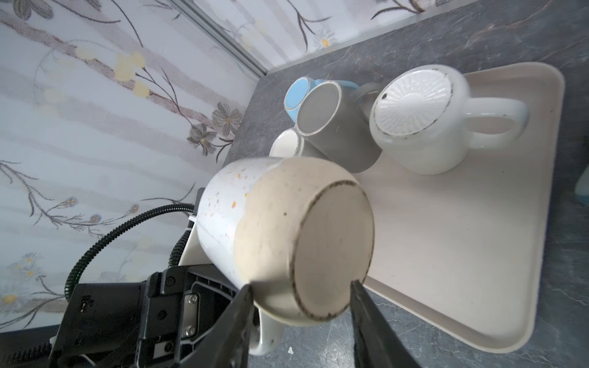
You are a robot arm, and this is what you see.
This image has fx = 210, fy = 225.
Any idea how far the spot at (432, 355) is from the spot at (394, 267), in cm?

8.0

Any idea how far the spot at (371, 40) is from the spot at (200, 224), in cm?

44.8

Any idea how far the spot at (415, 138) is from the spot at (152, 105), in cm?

69.0

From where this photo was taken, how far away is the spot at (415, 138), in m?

0.193

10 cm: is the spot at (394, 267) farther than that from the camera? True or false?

True

